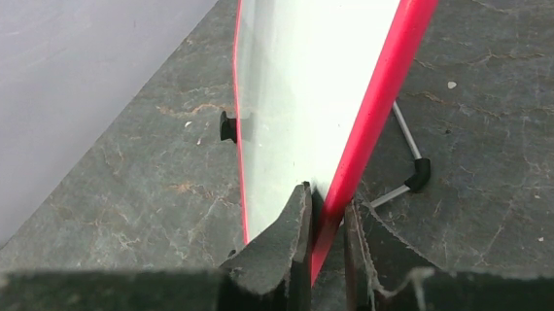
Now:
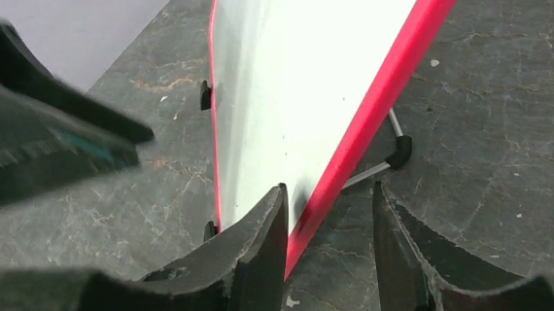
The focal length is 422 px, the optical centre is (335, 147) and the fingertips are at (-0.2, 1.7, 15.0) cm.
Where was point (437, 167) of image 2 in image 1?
[456, 190]
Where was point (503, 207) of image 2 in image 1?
[525, 230]
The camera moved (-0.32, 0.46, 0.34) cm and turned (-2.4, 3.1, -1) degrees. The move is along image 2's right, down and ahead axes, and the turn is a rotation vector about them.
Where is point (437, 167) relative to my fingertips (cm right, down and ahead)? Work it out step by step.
Match in image 1: (456, 190)
Lens distortion: small
With the camera's turn undone = (456, 190) rotated by (2.4, -3.1, 1) degrees = (431, 174)
Disparity in y = 174 - 167 = 7 px, too small to triangulate
Estimated depth: about 27.8 cm
Right of the camera = (x - centre x) * depth / focal length = (437 - 335) * 27.8 / 422 = 6.7 cm
Down from the camera = (y - centre y) * depth / focal length = (167 - 147) * 27.8 / 422 = 1.3 cm
From the fingertips = (right, down, depth) - fingertips = (6.7, 1.3, 27.8) - (-0.2, 1.7, 15.0) = (6.9, -0.4, 12.8) cm
If I closed now, would that point be between the fingertips? no
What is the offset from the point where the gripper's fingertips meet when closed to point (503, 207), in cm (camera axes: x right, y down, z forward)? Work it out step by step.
Match in image 1: (525, 230)
Lens distortion: small
With the camera's turn undone = (525, 230) rotated by (2.4, -3.1, 1) degrees = (496, 213)
Disparity in x = 496 - 503 = -7 px, too small to triangulate
Estimated depth: about 24.5 cm
Right of the camera = (x - centre x) * depth / focal length = (503 - 335) * 24.5 / 422 = 9.8 cm
Down from the camera = (y - centre y) * depth / focal length = (207 - 147) * 24.5 / 422 = 3.5 cm
From the fingertips = (right, down, depth) - fingertips = (9.8, 3.5, 24.5) - (-0.2, 1.7, 15.0) = (10.0, 1.8, 9.5) cm
If I closed now, would that point be between the fingertips? no
